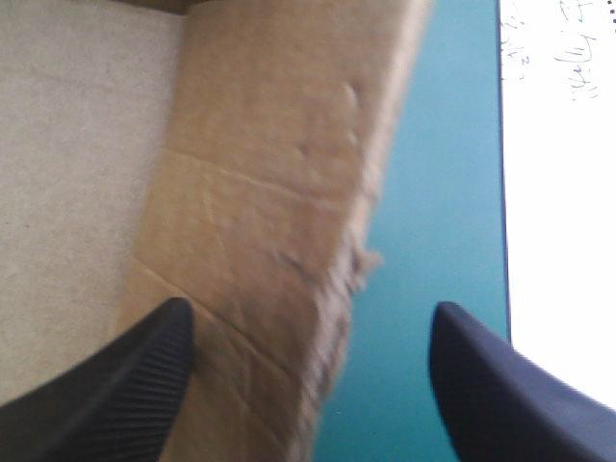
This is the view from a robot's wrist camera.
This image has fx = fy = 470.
pixel (455, 283) depth (meters): 0.20
camera proximity pixel (476, 431) vs pixel (115, 82): pixel (476, 431)
camera depth of pixel (460, 292) (meters): 0.21
pixel (378, 214) depth estimate (meters): 0.20
lens-to-pixel (530, 422) distance (meters): 0.07
pixel (19, 150) distance from lens (meters): 0.17
